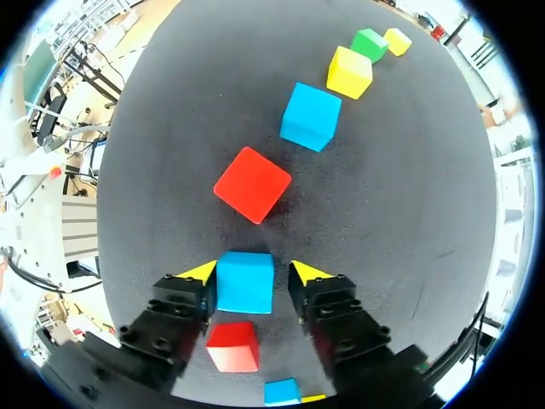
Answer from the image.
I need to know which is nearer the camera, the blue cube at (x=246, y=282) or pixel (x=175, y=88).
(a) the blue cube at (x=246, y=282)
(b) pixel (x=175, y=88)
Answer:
(a)
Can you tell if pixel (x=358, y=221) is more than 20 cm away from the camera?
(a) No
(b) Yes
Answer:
(a)
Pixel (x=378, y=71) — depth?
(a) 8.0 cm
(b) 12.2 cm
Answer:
(b)
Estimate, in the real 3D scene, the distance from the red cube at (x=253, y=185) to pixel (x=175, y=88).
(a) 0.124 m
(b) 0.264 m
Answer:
(a)
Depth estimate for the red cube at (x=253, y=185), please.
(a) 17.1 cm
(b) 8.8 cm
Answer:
(b)
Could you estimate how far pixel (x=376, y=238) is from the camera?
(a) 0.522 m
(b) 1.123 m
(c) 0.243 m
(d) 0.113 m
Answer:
(d)
